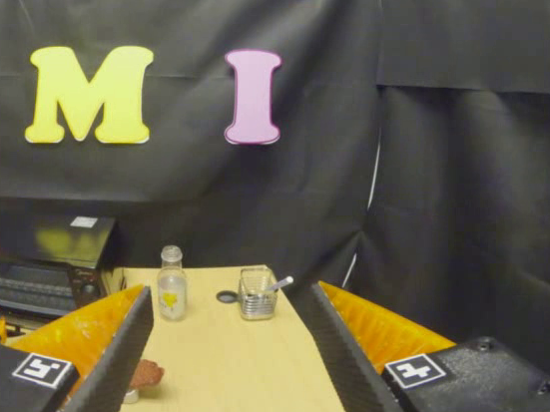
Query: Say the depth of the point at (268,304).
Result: The range from the camera to the point at (268,304) is 66.4 cm.
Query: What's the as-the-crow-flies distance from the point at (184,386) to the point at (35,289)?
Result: The segment joining the point at (184,386) and the point at (35,289) has a length of 39.5 cm.
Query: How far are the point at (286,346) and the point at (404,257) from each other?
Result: The distance of the point at (286,346) from the point at (404,257) is about 54.3 cm.
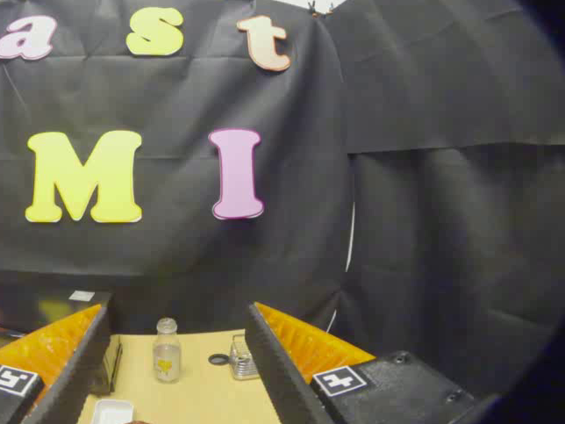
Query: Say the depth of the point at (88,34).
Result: The range from the camera to the point at (88,34) is 58.5 cm.
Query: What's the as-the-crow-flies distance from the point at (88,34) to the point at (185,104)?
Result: The segment joining the point at (88,34) and the point at (185,104) has a length of 45.9 cm.
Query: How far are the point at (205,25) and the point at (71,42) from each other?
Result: The distance of the point at (205,25) from the point at (71,42) is about 47.9 cm.
